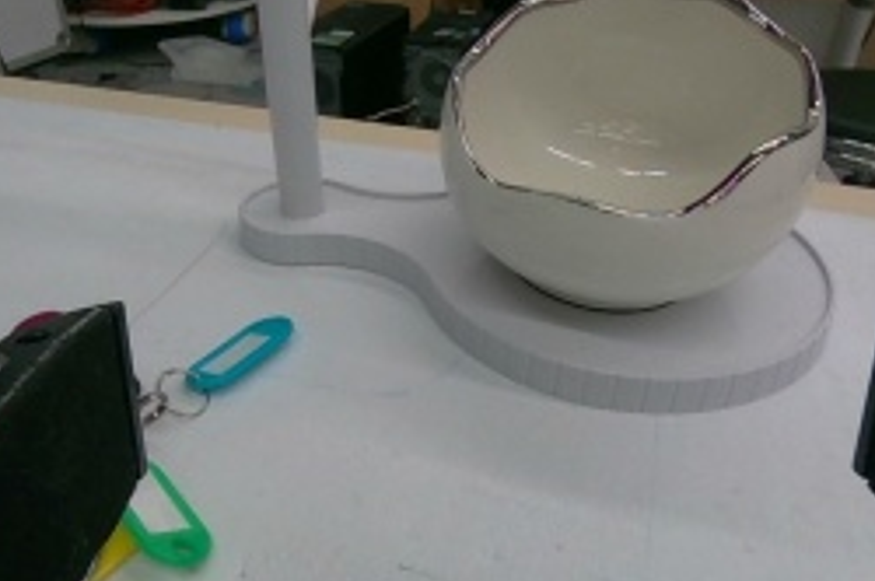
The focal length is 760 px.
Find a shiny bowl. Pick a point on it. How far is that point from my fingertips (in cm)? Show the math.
Where the fingertips would meet: at (476, 344), depth ≈ 11.2 cm
Shiny bowl: at (635, 99), depth ≈ 31.0 cm
Forward = object depth - fingertip depth = 31.0 - 11.2 = 19.8 cm
Right of the fingertips ≈ 8.1 cm
Down from the fingertips ≈ -8.8 cm
Straight-line distance = √(forward² + right² + down²) = √(19.8² + 8.1² + (-8.8)²) = 23.1 cm
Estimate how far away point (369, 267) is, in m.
0.329
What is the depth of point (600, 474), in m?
0.237
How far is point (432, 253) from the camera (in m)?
0.317
